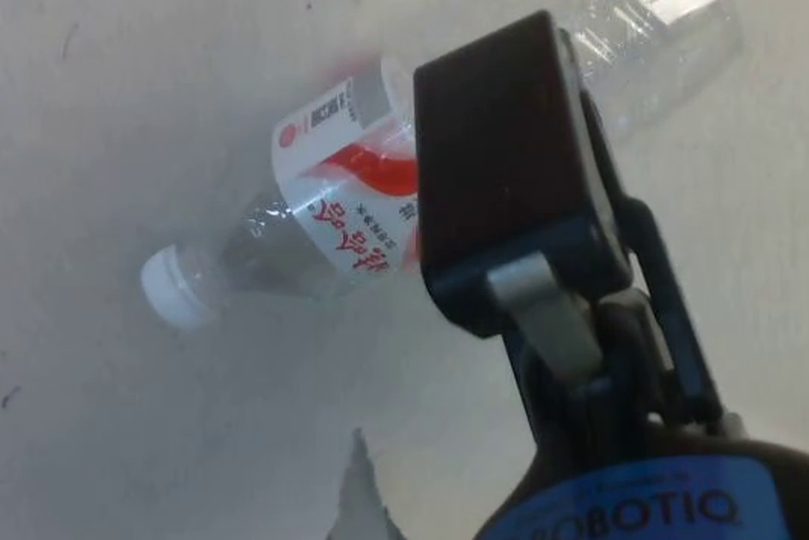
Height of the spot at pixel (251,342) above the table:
0 cm
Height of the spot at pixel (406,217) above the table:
6 cm
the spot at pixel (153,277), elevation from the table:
4 cm
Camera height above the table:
33 cm
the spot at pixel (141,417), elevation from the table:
0 cm
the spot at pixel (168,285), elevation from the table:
4 cm
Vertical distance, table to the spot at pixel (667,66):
6 cm
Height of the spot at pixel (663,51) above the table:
6 cm
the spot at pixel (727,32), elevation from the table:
6 cm
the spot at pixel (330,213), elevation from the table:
6 cm
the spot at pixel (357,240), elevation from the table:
6 cm
